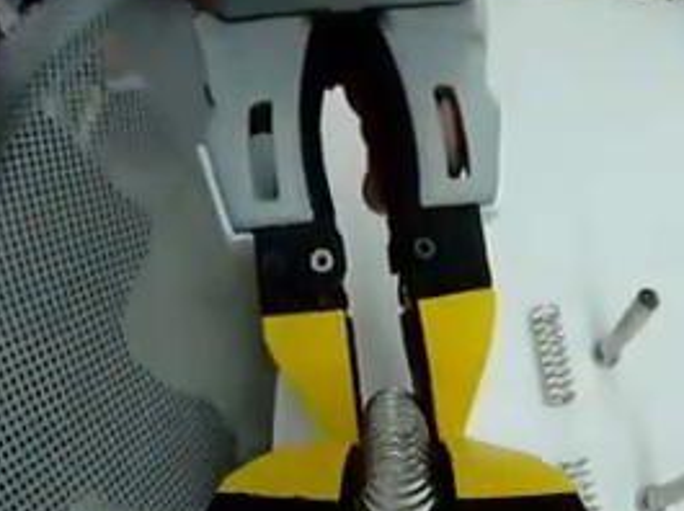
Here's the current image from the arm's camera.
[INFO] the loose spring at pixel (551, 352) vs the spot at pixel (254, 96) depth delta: 0.126 meters
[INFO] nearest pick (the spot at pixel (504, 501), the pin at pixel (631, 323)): the spot at pixel (504, 501)
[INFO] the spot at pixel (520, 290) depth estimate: 0.292 meters
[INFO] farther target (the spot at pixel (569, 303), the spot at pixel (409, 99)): the spot at pixel (569, 303)
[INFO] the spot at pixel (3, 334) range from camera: 0.171 meters
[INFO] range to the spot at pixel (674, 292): 0.281 meters
